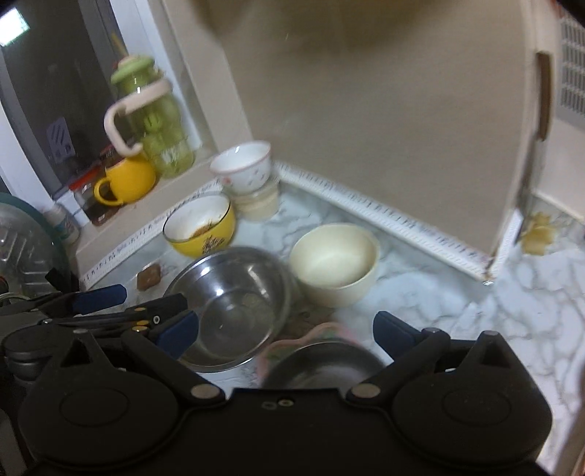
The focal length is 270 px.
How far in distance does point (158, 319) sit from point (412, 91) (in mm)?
296

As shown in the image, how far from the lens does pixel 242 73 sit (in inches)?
15.96

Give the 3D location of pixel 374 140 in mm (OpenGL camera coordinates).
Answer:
(105, 130, -297)

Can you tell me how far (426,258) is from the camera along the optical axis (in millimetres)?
324

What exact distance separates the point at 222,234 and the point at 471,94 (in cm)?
39.0

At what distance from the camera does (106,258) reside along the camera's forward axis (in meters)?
0.447

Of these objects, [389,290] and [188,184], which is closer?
[389,290]

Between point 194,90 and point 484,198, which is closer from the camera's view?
point 484,198

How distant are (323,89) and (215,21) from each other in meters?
0.268

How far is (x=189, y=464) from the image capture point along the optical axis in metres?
0.034

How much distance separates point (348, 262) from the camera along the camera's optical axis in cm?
39.2

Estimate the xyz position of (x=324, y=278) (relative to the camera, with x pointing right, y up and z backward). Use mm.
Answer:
(55, -42, -385)

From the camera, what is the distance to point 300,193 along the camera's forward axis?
0.487 metres

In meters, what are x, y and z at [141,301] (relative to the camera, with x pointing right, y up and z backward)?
(-0.266, -0.096, -0.444)

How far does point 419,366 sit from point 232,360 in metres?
0.289

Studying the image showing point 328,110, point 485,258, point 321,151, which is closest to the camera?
point 485,258

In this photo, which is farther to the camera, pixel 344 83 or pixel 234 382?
pixel 234 382

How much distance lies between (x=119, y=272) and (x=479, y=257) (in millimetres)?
592

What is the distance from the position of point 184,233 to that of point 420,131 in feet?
1.415

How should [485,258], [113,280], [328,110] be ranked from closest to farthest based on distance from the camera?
1. [485,258]
2. [328,110]
3. [113,280]

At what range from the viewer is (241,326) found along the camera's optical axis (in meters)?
0.363

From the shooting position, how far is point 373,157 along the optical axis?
317 mm

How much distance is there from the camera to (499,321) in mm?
261
